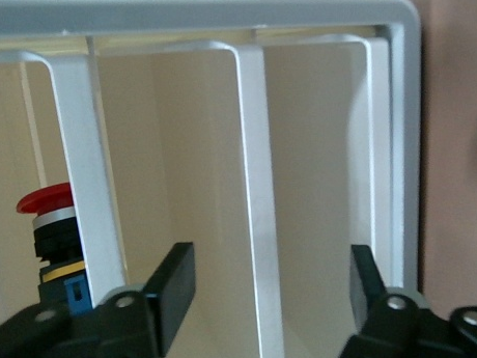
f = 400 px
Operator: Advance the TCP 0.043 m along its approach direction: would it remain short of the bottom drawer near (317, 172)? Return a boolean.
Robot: True
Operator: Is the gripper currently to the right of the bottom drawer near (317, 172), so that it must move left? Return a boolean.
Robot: False
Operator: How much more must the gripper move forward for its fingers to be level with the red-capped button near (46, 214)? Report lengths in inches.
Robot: 1
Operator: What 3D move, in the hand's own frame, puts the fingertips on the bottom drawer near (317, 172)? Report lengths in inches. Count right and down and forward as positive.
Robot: 1, -1, 3
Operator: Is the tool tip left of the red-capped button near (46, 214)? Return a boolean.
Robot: False
